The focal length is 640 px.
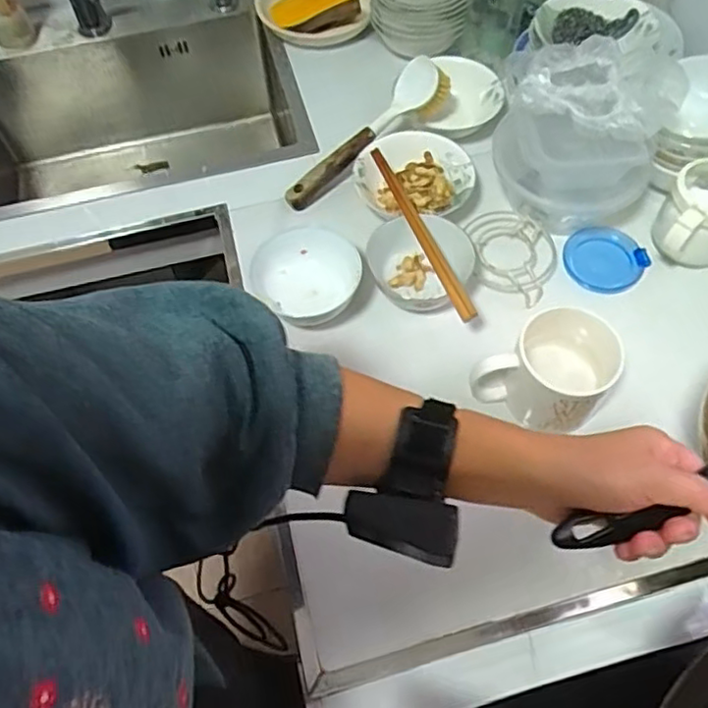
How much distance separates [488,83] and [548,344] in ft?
1.25

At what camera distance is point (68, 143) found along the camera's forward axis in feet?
3.38

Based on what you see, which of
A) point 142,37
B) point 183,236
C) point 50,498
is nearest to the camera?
point 50,498

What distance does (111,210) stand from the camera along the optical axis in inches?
29.93

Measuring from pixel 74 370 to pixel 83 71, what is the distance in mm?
825

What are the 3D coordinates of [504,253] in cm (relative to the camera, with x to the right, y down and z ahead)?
(17.2, -11.5, 72.8)

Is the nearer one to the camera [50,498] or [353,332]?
[50,498]

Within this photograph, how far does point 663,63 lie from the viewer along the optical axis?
607 mm

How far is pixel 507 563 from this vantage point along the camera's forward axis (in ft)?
1.83

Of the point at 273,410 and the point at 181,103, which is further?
the point at 181,103

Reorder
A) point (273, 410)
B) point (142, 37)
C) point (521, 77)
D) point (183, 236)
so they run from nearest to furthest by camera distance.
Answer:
point (273, 410), point (521, 77), point (183, 236), point (142, 37)

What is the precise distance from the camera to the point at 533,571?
1.815ft

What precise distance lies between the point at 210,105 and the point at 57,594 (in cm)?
92.8

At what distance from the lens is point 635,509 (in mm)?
388

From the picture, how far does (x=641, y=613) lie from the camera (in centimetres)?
61.9

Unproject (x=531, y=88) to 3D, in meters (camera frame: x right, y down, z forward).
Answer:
(0.173, -0.258, 0.612)

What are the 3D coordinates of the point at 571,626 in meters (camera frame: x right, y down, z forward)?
(0.203, 0.252, 0.609)

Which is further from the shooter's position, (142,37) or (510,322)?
(142,37)

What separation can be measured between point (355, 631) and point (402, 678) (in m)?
0.09

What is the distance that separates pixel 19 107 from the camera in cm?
96.0

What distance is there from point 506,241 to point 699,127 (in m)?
0.24

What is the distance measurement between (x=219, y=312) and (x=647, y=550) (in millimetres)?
296

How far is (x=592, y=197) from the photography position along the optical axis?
0.67m
